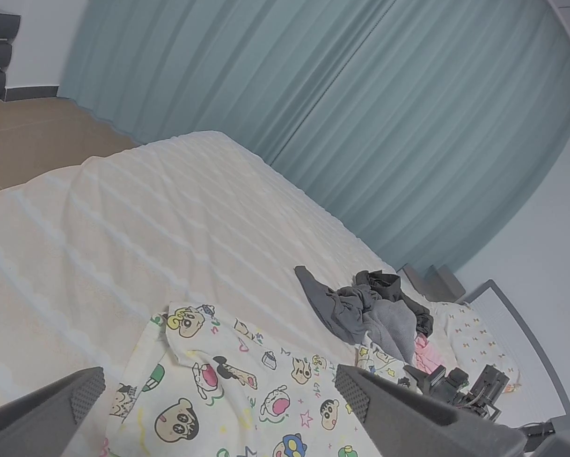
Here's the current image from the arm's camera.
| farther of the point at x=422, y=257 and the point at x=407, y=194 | point at x=422, y=257 |
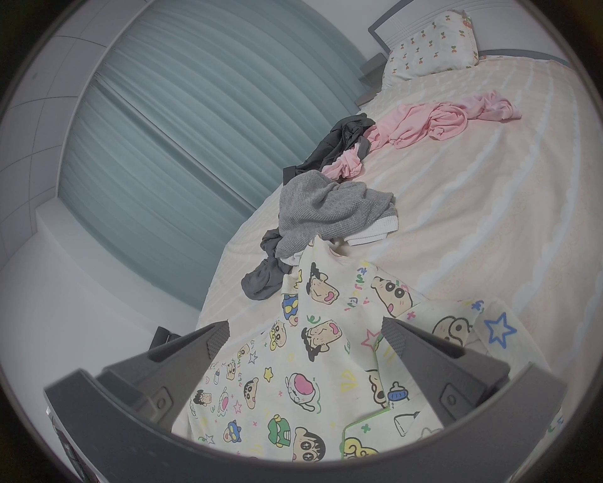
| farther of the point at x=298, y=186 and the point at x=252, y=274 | point at x=252, y=274 |
